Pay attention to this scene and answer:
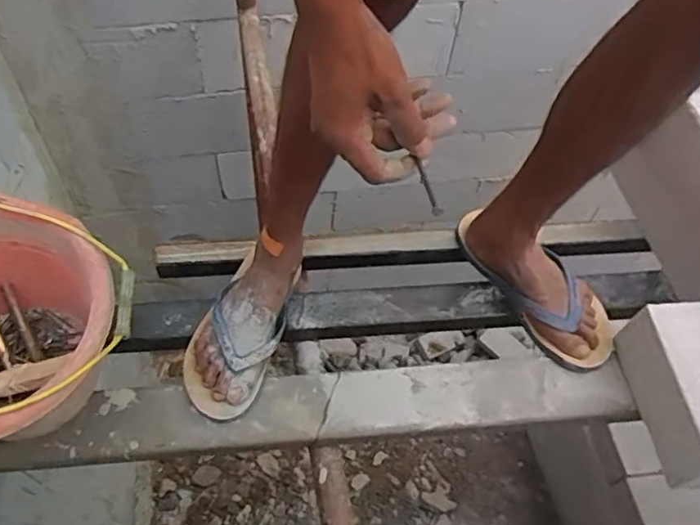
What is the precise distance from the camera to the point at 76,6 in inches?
48.30

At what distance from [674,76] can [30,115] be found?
58.32 inches

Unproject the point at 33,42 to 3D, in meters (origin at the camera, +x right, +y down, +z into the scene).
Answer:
(-0.805, -0.560, 1.478)

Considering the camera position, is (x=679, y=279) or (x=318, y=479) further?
(x=679, y=279)

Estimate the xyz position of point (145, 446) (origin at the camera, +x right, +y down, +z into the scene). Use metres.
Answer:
(-0.265, 0.239, 0.757)

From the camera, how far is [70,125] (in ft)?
5.528

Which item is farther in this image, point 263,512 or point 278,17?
point 263,512

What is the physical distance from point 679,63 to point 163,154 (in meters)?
1.425

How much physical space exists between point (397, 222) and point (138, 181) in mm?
868

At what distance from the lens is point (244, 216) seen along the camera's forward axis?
7.176 ft

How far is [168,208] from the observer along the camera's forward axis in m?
1.952

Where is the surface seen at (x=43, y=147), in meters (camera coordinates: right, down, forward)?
(-0.839, -0.315, 1.589)

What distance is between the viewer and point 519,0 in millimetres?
1462

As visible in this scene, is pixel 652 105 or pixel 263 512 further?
pixel 263 512

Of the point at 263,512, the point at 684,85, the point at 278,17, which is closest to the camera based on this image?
the point at 684,85

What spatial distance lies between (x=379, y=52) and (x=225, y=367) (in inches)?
19.34

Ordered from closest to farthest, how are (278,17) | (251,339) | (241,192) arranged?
(251,339) < (278,17) < (241,192)

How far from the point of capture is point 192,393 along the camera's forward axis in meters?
0.779

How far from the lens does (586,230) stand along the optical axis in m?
1.020

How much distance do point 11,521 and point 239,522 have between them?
1329 millimetres

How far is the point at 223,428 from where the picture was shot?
78.3 cm

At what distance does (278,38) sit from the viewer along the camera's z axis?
1.432 metres

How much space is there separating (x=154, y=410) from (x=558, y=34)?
1262 millimetres
